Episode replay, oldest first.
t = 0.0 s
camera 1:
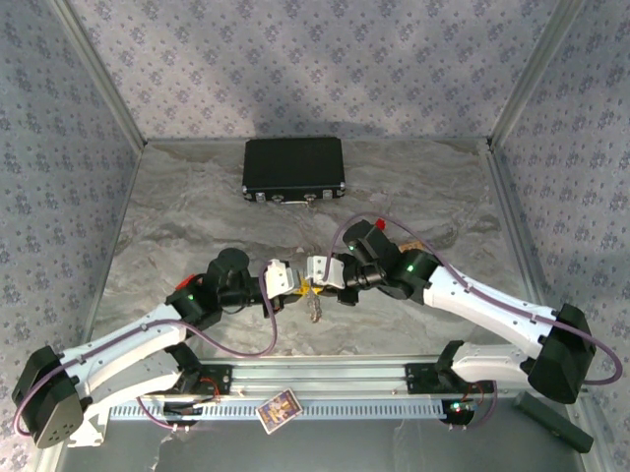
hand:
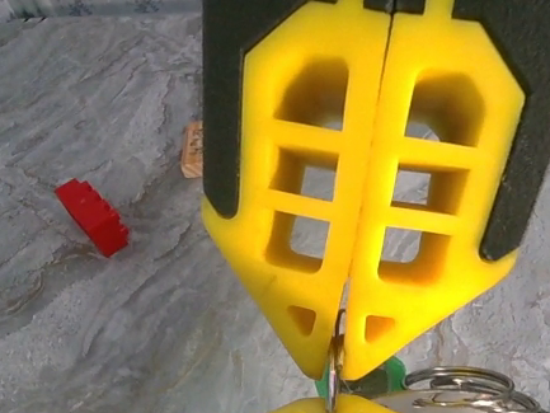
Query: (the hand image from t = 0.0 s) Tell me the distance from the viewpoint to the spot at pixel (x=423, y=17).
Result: 6.5 cm.
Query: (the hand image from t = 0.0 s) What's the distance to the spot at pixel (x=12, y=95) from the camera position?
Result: 58.9 cm.
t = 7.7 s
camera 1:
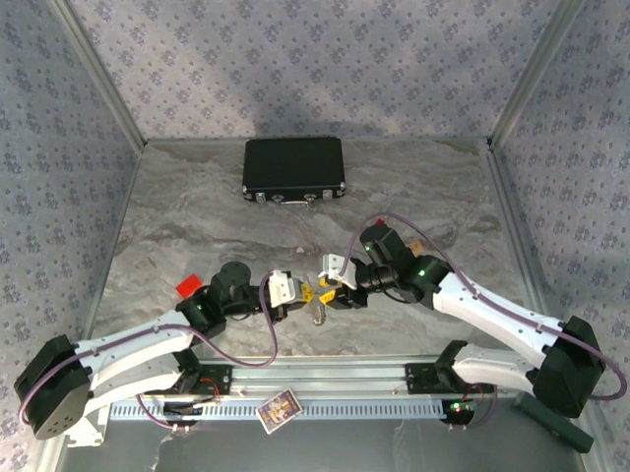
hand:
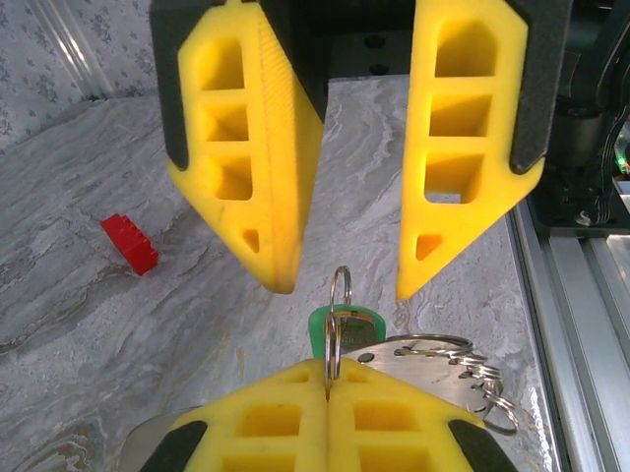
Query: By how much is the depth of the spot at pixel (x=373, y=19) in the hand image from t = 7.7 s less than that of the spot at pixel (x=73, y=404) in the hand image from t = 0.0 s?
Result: 19.0 cm.
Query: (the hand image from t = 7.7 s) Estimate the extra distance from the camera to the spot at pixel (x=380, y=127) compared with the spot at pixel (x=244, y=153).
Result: 39.6 cm.
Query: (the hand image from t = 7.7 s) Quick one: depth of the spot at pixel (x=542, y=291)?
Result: 28.1 cm.
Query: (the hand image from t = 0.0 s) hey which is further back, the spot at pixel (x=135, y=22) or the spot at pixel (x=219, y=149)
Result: The spot at pixel (x=135, y=22).
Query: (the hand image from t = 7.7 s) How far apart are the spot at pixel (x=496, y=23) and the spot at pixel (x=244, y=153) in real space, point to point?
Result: 5.4 cm.
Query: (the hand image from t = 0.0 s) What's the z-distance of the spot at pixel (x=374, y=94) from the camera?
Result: 7.0 cm.
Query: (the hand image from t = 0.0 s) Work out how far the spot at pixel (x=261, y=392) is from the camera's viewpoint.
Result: 27.9 cm.
